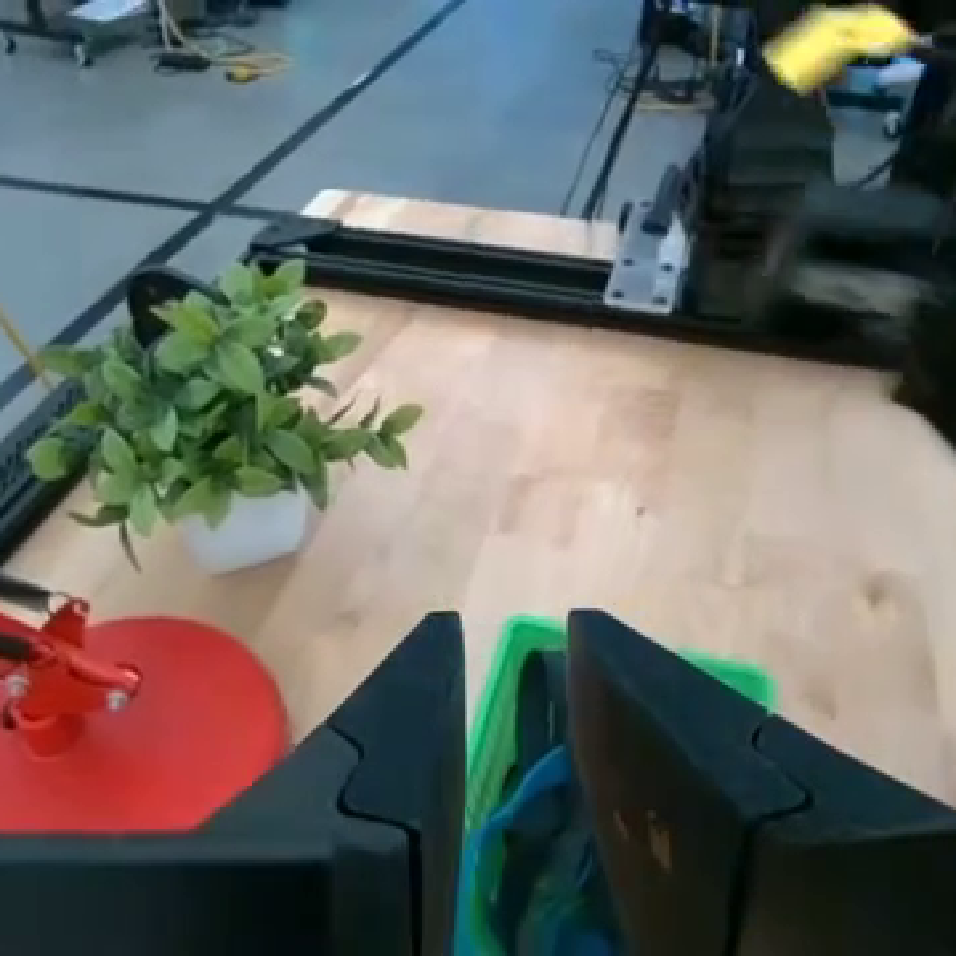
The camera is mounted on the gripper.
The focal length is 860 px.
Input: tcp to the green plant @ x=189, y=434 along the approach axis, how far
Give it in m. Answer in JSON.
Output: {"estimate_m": 0.271}
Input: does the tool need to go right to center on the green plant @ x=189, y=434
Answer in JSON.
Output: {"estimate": false}
